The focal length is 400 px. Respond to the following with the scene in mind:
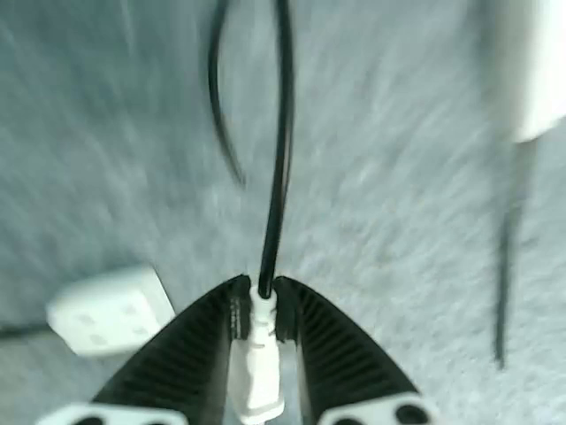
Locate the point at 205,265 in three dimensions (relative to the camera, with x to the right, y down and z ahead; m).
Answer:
(-0.041, 0.025, 0.188)

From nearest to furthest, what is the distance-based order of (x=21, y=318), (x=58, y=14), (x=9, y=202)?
(x=58, y=14), (x=9, y=202), (x=21, y=318)

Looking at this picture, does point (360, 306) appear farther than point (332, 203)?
Yes

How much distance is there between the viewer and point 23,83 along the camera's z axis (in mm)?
150

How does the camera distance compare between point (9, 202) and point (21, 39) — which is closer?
point (21, 39)

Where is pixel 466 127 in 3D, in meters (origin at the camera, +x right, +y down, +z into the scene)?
(0.069, -0.034, 0.159)

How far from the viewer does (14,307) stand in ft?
0.66

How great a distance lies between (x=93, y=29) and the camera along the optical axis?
0.465 ft

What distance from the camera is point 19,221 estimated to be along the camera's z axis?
0.18 metres

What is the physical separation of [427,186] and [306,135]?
0.06 m

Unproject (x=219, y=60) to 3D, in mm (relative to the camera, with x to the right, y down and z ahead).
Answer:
(-27, -56, 147)

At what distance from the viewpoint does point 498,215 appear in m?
0.18

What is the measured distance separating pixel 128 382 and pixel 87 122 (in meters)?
0.11

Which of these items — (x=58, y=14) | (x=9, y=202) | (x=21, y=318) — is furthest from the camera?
(x=21, y=318)

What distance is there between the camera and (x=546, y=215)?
0.18m

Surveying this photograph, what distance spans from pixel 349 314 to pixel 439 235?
59 mm

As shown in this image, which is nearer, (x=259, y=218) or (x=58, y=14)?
(x=58, y=14)

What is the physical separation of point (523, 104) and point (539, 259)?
0.08 metres

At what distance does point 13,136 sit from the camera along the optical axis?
0.16 metres

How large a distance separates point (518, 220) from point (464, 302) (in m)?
0.05

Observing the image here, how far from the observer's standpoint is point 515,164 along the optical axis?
16.6 cm

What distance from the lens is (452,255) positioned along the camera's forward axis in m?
0.18

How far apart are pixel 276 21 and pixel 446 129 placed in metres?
0.08
